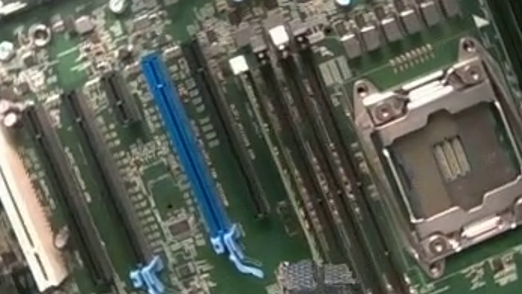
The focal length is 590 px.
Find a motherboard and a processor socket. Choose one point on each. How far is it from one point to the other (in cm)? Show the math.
Motherboard: pixel (193, 139), depth ≈ 27.9 cm
Processor socket: pixel (458, 184), depth ≈ 28.7 cm
Gap in the image plane ≈ 12.9 cm
Depth gap = 28.7 - 27.9 = 0.8 cm
Straight-line distance = √(gap in the image plane² + depth gap²) = √(12.9² + 0.8²) = 12.9 cm
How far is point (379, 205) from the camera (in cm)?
28.9
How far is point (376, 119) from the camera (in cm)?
28.2
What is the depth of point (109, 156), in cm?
28.3
